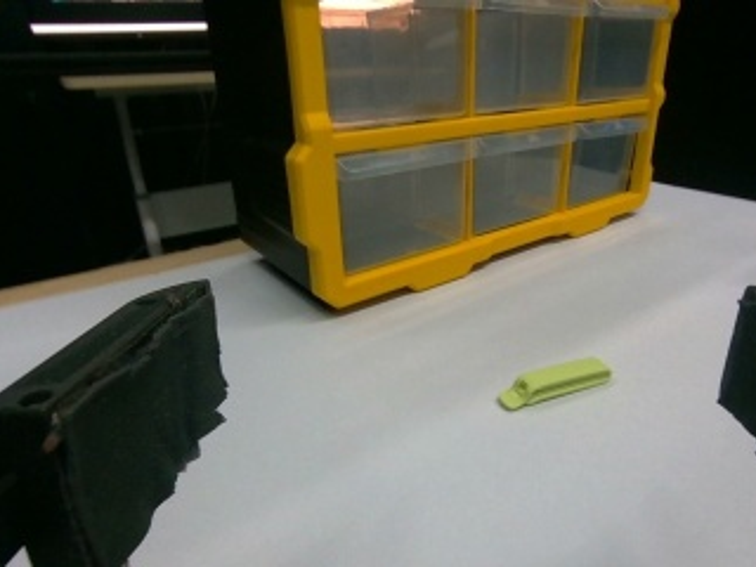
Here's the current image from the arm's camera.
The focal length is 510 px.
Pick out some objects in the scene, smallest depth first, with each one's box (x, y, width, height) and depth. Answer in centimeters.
1. green plastic clip: [498, 359, 114, 52], 27.1 cm
2. yellow black drawer organizer: [206, 0, 472, 307], 33.3 cm

